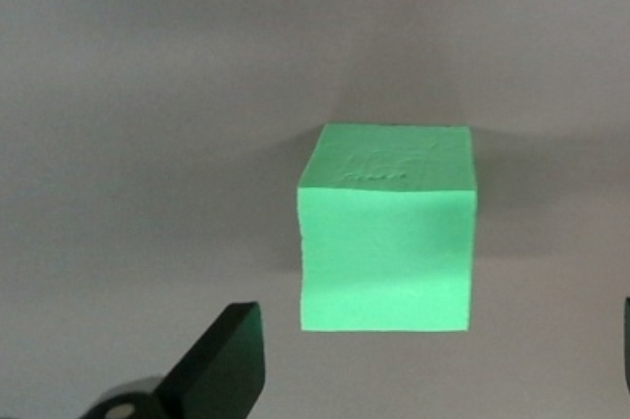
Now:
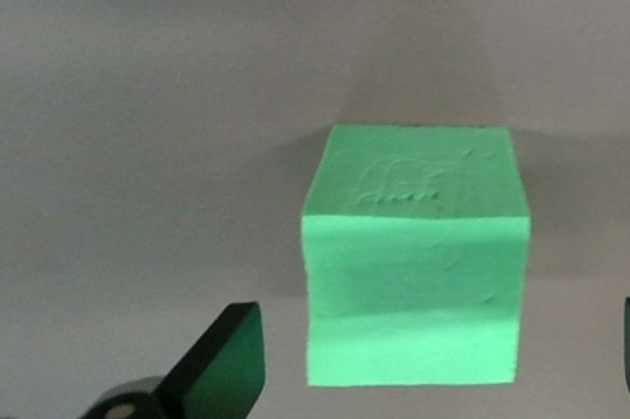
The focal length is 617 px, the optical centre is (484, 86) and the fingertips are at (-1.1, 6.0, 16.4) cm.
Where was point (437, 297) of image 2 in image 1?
[404, 256]
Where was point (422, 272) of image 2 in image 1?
[392, 235]
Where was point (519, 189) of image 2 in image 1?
[471, 171]
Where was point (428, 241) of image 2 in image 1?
[397, 209]
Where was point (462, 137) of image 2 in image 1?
[430, 133]
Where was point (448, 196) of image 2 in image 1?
[413, 175]
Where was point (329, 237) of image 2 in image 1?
[318, 205]
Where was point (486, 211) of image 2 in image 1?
[442, 187]
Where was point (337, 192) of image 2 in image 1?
[325, 172]
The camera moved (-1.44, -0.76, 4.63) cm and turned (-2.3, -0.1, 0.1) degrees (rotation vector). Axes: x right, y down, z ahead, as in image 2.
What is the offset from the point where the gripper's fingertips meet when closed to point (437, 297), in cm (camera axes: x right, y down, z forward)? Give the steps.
In image 1: (404, 256)
Lens distortion: small
Without the rotation = (404, 256) rotated by (2.3, 0.1, -0.1) degrees = (406, 230)
Disparity in y = 230 − 297 = -67 px
Pixels from centre = 230 − 86 = 144 px
Depth = (focal length × move down − pixels from centre × move ahead) / disparity = (617 × (-0.76) − 144 × 4.63) / (-67) = (-468.92 − 666.72) / (-67) = -1135.64 / (-67) = 16.9 cm
Right of the camera = (x − centre x) × depth / focal length = (437 − 484) × 16.9 / 617 = -1.3 cm
Down from the camera = (y − centre y) × depth / focal length = (297 − 86) × 16.9 / 617 = 5.8 cm
Offset = (right, down, depth) − fingertips = (-1.3, 5.8, 16.9) − (-1.1, 6.0, 16.4) = (-0.2, -0.2, 0.5) cm
Would closing now pinch that exact spot? maybe
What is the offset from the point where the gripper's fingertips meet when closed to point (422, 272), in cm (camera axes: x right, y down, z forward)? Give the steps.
In image 1: (392, 235)
Lens distortion: small
Without the rotation = (392, 235) rotated by (2.3, 0.1, -0.1) degrees = (394, 209)
Disparity in y = 209 − 272 = -63 px
Pixels from centre = 209 − 86 = 123 px
Depth = (focal length × move down − pixels from centre × move ahead) / disparity = (617 × (-0.76) − 123 × 4.63) / (-63) = (-468.92 − 569.49) / (-63) = -1038.41 / (-63) = 16.5 cm
Right of the camera = (x − centre x) × depth / focal length = (422 − 484) × 16.5 / 617 = -1.7 cm
Down from the camera = (y − centre y) × depth / focal length = (272 − 86) × 16.5 / 617 = 5.0 cm
Offset = (right, down, depth) − fingertips = (-1.7, 5.0, 16.5) − (-1.1, 6.0, 16.4) = (-0.6, -1.0, 0.1) cm
Would closing now pinch that exact spot? yes
